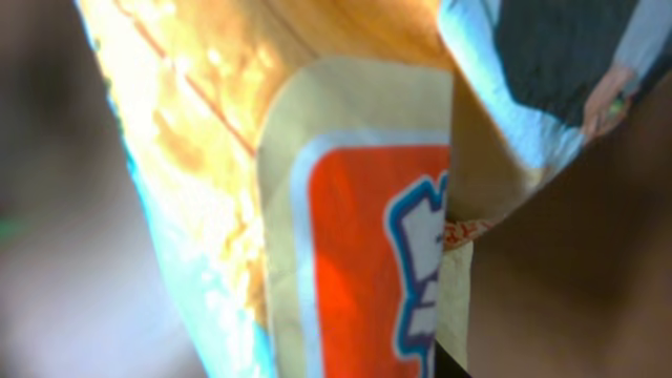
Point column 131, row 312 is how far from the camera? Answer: about 25.5 centimetres
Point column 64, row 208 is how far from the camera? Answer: about 25.9 centimetres
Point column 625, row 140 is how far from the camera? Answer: about 16.5 centimetres
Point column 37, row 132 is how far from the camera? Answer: about 25.6 centimetres
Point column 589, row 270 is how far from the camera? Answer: about 17.6 centimetres
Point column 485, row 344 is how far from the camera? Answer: about 19.3 centimetres
